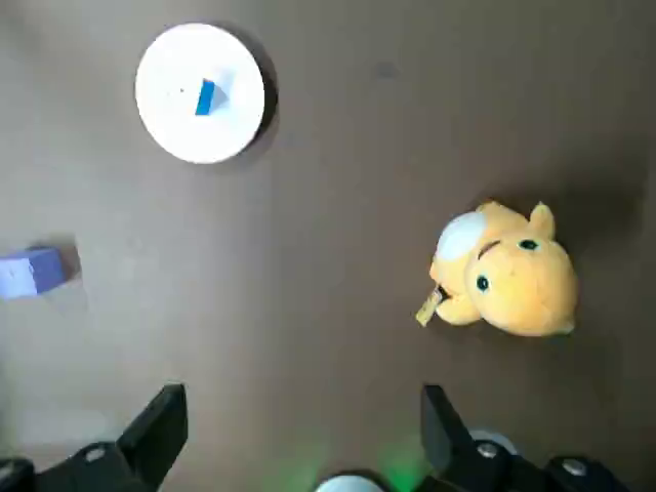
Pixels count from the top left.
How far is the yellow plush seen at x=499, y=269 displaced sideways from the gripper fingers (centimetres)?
right 18.4 centimetres
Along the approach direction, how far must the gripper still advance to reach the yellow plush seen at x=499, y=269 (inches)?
10.1 inches
